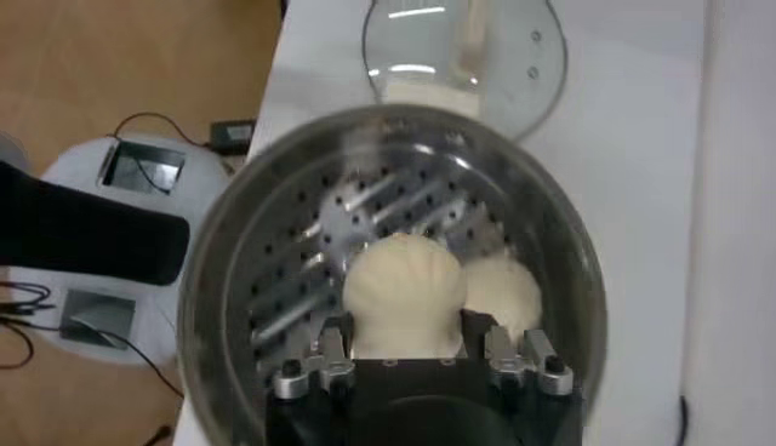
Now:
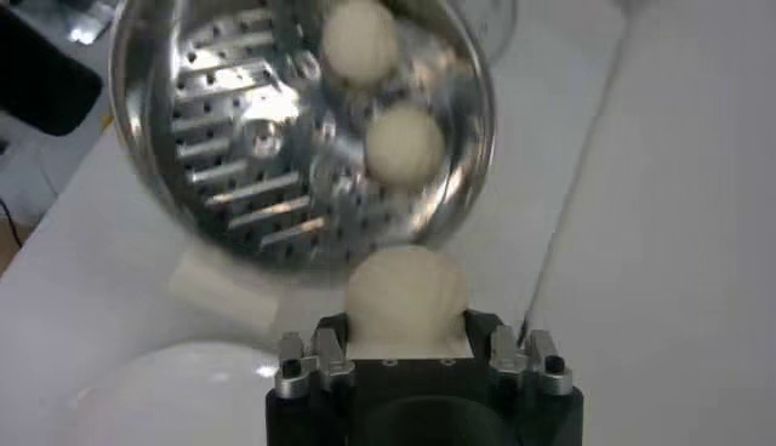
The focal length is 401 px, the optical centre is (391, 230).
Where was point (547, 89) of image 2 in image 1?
[629, 113]
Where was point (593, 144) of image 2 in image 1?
[708, 158]
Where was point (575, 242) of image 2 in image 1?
[723, 295]
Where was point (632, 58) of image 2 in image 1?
[731, 35]
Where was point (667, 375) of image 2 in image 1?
out of view
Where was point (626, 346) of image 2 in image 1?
out of view
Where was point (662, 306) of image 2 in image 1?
out of view
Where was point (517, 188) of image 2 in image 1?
[626, 243]
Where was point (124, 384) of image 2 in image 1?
out of view
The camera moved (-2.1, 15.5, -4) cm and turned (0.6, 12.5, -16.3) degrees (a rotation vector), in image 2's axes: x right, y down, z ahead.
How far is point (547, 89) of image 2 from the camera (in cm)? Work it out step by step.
Match in image 1: (629, 113)
Lens distortion: small
Without the rotation = (629, 113) rotated by (-0.6, -12.5, 16.3) degrees = (543, 182)
Shift in y = 182 - 89 = 93 px
Pixels from centre = 182 - 230 = -48 px
Depth = (focal length * move down - pixels from centre * move ahead) / shift = (401 * 15.5 - (-48) * (-4)) / 93 = (6215.5 - 192) / 93 = 6023.5 / 93 = 64.8 cm
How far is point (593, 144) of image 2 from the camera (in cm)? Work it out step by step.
Match in image 1: (708, 158)
Lens distortion: small
Without the rotation = (708, 158) rotated by (-0.6, -12.5, 16.3) degrees = (591, 240)
Shift in y = 240 - 144 = 96 px
Pixels from centre = 240 - 230 = 10 px
Depth = (focal length * move down - pixels from centre * move ahead) / shift = (401 * 15.5 - 10 * (-4)) / 96 = (6215.5 - (-40)) / 96 = 6255.5 / 96 = 65.2 cm
